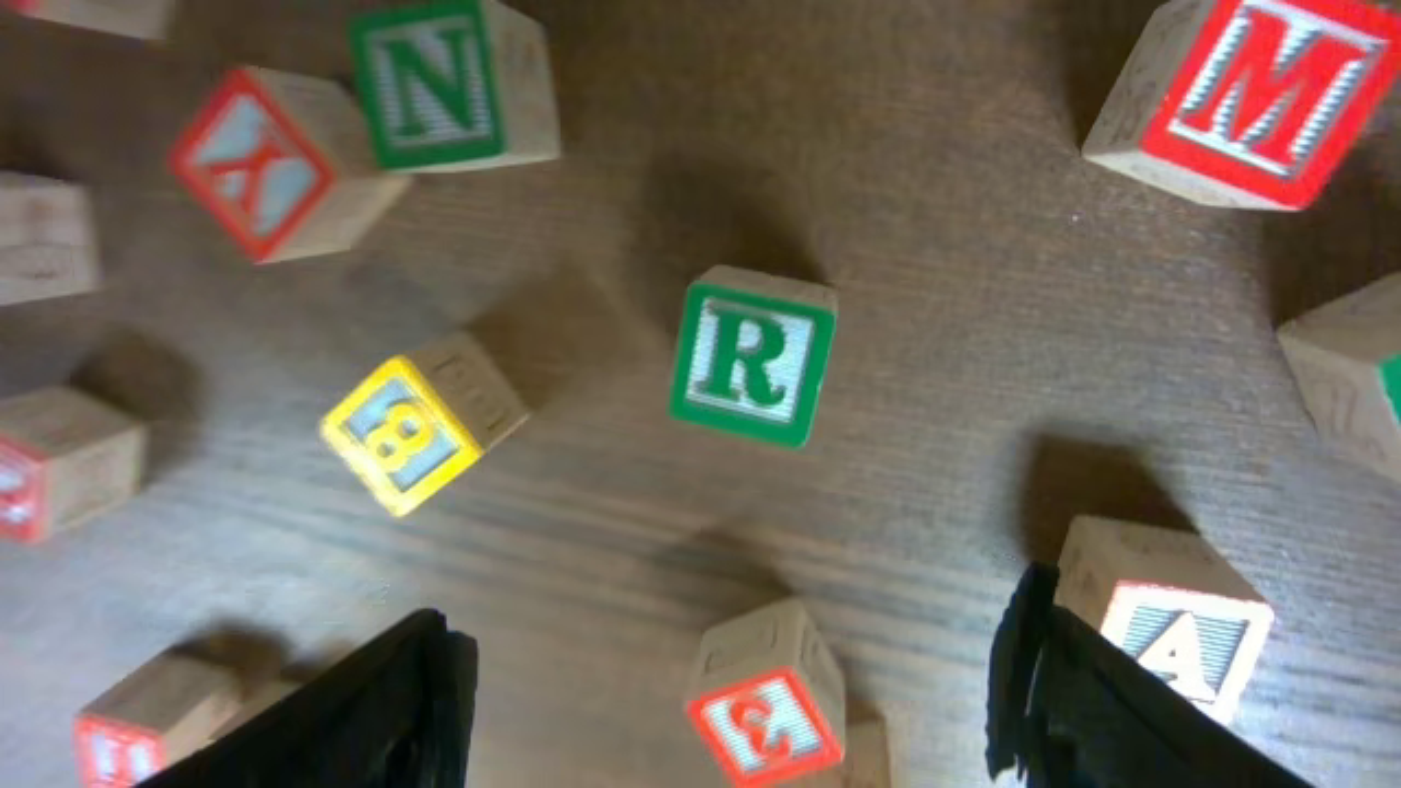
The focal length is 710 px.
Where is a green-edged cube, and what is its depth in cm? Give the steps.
Pixel: (760, 318)
Edges: (680, 341), (824, 370)
Apparent size = √((824 - 680)² + (370 - 341)²) = 147 px
Actual size ≈ 3.0 cm
Distance from the camera = focal length × actual size / apparent size = 710 × 3.0 / 147 = 14.5 cm
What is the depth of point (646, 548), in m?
0.198
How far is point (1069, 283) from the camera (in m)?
0.159
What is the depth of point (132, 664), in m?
0.251
